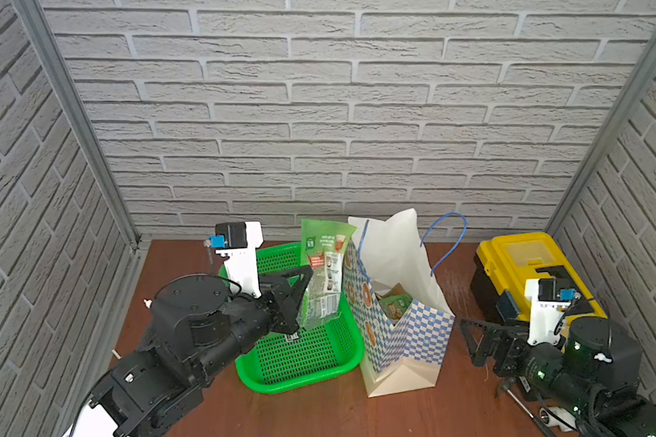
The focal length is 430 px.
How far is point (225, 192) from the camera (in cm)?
114.7
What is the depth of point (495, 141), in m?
1.029
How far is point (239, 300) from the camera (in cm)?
52.9
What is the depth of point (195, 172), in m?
1.102
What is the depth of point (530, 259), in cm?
95.7
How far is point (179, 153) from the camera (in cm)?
105.6
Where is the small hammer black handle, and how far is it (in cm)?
(506, 384), 94.5 cm
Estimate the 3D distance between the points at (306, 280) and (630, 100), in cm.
84.3
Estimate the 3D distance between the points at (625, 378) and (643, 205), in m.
0.604
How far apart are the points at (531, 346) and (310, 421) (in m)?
0.487
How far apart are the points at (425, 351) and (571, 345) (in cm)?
36.6
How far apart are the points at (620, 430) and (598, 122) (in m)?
0.807
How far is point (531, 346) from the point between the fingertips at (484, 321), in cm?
10.7
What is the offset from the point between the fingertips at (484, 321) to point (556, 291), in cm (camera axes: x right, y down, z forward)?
4.6, -5.1, -12.3
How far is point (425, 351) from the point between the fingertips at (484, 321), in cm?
18.4
